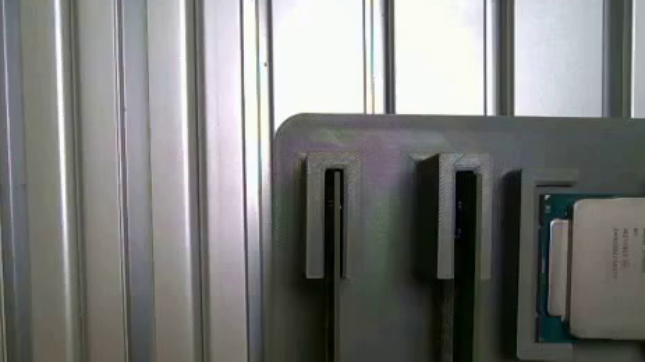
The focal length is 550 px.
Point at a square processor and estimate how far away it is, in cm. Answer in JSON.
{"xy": [624, 261], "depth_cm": 16.1}
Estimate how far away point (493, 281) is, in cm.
17.4
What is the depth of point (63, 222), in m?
0.178
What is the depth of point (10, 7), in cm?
17.8
